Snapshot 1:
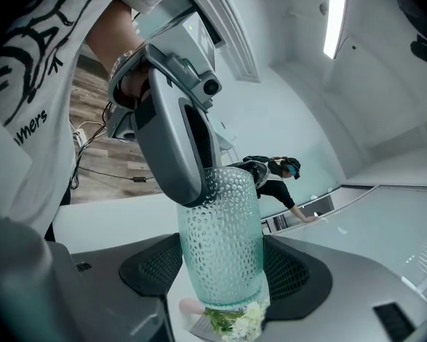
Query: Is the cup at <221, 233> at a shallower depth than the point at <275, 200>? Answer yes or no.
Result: Yes
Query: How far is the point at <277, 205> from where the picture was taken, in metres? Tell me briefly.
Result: 1.92 metres.
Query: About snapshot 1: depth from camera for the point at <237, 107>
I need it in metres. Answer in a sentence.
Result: The point at <237, 107> sits about 2.46 metres away.
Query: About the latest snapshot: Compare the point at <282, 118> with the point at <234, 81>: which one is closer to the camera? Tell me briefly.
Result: the point at <282, 118>
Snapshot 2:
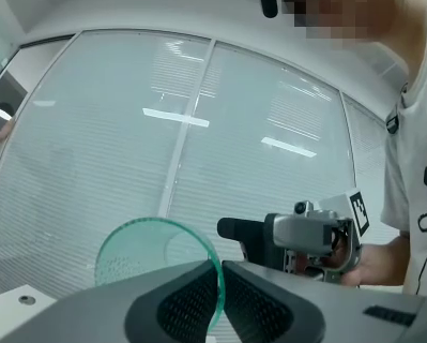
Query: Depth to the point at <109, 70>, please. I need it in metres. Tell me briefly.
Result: Roughly 0.81 metres from the viewpoint.
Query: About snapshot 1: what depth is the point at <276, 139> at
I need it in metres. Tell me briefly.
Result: Maybe 2.02 metres.
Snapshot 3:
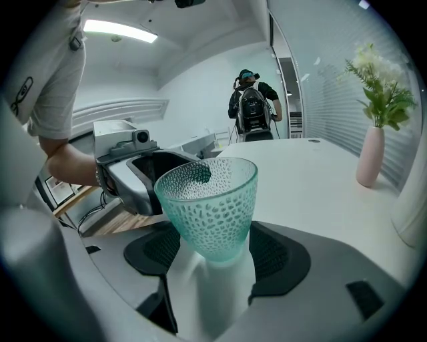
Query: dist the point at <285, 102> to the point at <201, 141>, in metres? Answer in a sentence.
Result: They're about 1.78 metres apart.
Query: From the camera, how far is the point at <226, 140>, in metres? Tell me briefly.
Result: Estimated at 2.31 metres.
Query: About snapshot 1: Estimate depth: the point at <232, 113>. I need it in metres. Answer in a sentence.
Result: I'd say 2.51 metres.
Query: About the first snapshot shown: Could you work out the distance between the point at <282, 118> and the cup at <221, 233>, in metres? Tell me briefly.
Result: ~2.58 metres
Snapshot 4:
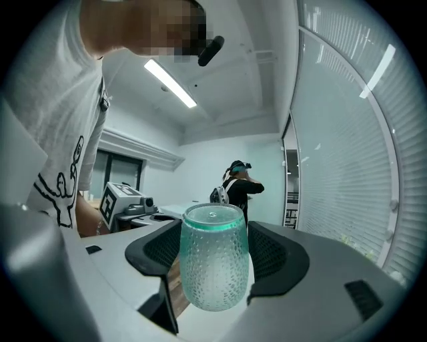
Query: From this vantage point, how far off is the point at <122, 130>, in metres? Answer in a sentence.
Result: The point at <122, 130> sits about 1.81 metres away.
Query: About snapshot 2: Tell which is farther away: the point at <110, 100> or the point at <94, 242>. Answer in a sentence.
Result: The point at <110, 100> is the farther one.
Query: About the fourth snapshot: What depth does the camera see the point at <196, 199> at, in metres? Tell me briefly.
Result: About 2.72 metres from the camera.
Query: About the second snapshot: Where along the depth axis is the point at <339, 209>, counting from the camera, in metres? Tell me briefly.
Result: Maybe 0.16 metres.
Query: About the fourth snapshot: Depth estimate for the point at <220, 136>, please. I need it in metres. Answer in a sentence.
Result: It's roughly 2.71 metres from the lens.
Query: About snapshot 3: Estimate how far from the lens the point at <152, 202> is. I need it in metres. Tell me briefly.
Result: Depth: 0.06 metres.
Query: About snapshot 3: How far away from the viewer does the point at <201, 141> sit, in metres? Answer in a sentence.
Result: I'd estimate 1.90 metres.
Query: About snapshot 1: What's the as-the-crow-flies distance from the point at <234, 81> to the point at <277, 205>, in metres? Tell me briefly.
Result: 3.05 metres
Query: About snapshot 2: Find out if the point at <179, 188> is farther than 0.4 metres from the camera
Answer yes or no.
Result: Yes
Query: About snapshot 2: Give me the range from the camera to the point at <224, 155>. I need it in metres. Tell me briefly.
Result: Around 0.76 metres.
